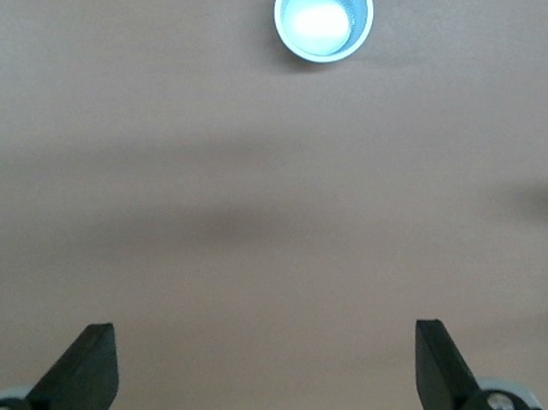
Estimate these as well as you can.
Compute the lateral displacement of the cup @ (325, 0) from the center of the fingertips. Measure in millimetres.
41 millimetres right to line up with the cup @ (325, 0).
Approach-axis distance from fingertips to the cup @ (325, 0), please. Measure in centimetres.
I'd say 40.3 centimetres.
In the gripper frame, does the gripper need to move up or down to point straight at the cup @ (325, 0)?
To aim directly at the cup @ (325, 0), the end effector must shift, in its own frame, up.
